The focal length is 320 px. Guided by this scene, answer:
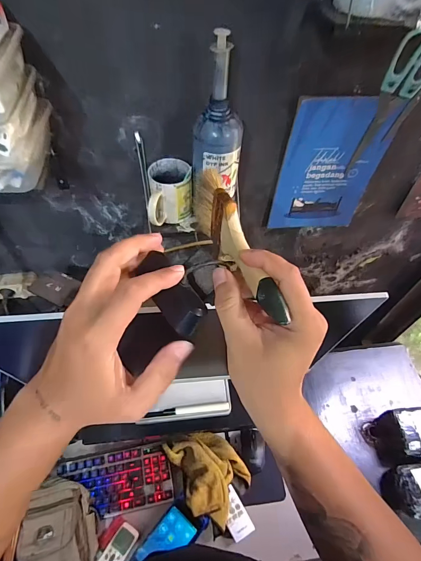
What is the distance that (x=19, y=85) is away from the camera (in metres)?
0.449

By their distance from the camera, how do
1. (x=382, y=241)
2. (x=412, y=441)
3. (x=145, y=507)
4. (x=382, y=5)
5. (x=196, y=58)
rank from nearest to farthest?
(x=382, y=5) < (x=196, y=58) < (x=145, y=507) < (x=412, y=441) < (x=382, y=241)

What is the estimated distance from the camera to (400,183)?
2.455 feet

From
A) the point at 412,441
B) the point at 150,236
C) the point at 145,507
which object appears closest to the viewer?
the point at 150,236

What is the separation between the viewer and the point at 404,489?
29.67 inches

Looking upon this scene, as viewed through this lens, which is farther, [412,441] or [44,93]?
[412,441]

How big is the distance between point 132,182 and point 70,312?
482 millimetres

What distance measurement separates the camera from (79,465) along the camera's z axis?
2.342 ft

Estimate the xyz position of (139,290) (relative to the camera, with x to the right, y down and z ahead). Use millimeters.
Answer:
(-52, 8, 235)

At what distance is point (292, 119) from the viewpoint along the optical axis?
23.75 inches

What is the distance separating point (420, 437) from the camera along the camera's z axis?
2.608ft

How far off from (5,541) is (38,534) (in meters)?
0.483

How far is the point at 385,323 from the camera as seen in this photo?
4.143 feet

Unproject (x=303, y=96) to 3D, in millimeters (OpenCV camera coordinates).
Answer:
(159, -313, 571)

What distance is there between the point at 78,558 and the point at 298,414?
0.634 meters

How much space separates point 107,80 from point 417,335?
1738 millimetres

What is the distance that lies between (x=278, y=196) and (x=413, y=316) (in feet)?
2.682

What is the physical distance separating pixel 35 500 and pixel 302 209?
0.872 metres

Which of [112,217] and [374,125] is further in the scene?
[112,217]

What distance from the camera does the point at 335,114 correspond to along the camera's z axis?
0.596 meters

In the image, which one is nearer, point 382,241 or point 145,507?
point 145,507

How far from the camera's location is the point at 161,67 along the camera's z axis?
519mm

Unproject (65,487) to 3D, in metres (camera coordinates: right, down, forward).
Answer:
(-0.313, 0.448, 0.667)
